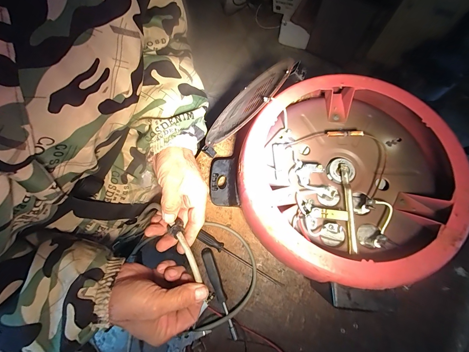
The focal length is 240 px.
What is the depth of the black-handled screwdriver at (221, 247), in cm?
49.5
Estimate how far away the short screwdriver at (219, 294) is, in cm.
47.3
